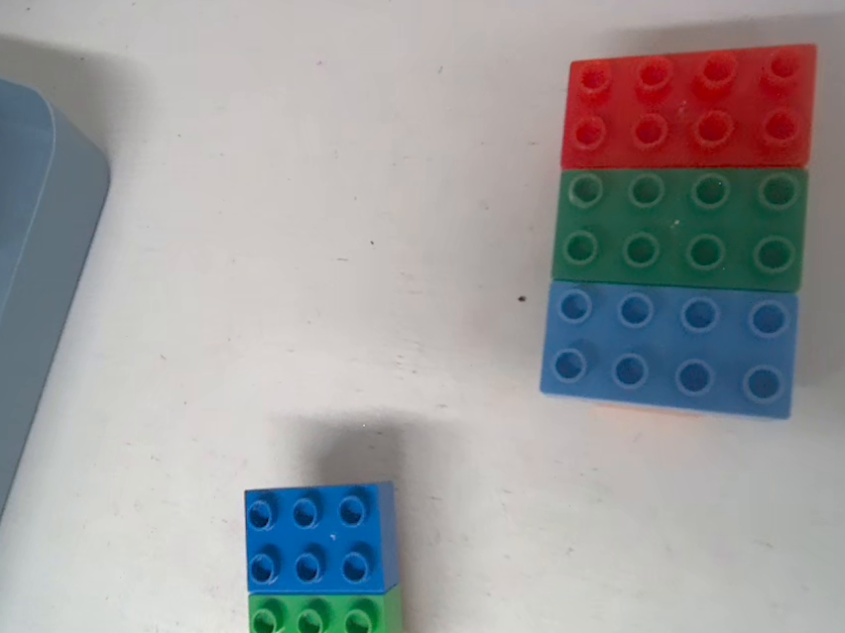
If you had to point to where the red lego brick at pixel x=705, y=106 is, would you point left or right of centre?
right
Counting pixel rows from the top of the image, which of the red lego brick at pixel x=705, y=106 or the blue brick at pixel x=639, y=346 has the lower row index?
the red lego brick
